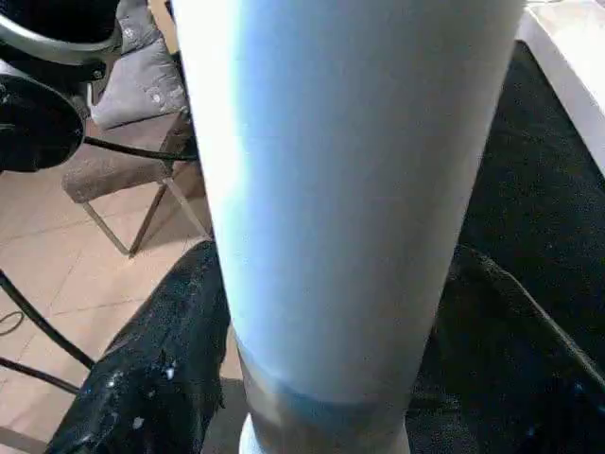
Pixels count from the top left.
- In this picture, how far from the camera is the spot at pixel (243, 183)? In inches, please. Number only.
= 2.0
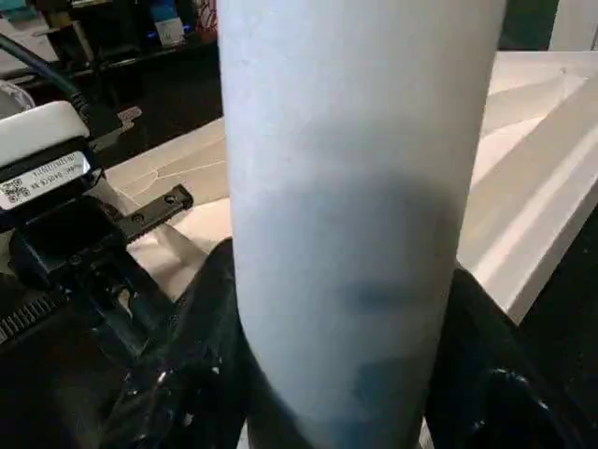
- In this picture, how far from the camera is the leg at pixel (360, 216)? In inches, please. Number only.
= 2.1
